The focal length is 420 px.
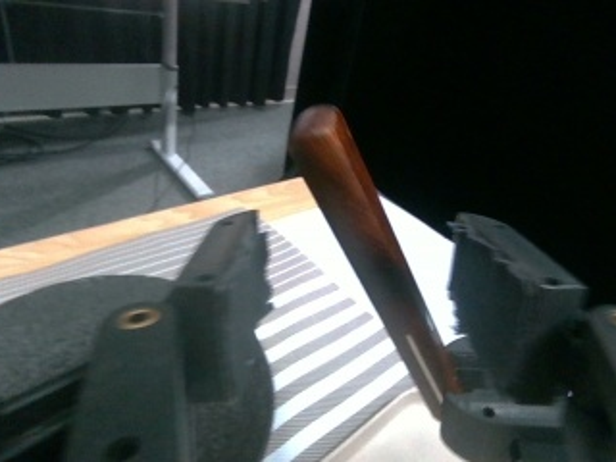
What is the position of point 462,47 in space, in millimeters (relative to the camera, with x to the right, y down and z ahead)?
(405, -480, 1076)

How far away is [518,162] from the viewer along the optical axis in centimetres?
103.2

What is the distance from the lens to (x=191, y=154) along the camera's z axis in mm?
1917

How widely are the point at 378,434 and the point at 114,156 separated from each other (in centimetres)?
177.5

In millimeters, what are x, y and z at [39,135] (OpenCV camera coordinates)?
(-1132, -403, 1787)

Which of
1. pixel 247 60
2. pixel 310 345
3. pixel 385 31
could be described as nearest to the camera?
pixel 310 345

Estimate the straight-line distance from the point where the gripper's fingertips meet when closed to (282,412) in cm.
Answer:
21.5

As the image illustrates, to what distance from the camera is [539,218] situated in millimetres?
1023

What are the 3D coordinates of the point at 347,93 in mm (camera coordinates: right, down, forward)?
(133, -461, 1398)

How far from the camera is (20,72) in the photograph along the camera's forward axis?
134.9 centimetres

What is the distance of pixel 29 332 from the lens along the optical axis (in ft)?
0.937

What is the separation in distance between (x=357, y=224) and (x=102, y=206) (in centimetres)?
157.2

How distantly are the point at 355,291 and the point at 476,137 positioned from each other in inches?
33.87

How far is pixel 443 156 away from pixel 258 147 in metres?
1.140

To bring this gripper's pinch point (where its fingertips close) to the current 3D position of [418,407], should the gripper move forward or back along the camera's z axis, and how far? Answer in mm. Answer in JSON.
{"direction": "forward", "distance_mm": 196}

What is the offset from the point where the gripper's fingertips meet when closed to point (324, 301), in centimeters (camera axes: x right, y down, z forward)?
(0.3, 5.7, 27.5)

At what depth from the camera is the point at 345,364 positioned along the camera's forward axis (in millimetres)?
333

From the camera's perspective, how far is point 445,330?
385 millimetres

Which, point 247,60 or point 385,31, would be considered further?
point 247,60

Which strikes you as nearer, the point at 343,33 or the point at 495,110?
the point at 495,110

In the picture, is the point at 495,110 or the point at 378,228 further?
the point at 495,110

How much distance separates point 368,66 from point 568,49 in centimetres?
57.3

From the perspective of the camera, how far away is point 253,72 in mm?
2398

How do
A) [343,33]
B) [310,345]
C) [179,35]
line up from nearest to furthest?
1. [310,345]
2. [343,33]
3. [179,35]

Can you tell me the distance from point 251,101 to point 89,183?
1209 mm

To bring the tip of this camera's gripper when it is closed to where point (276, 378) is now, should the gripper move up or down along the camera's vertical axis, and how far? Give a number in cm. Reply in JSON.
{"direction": "down", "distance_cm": 10.2}

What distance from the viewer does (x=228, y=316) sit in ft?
0.244
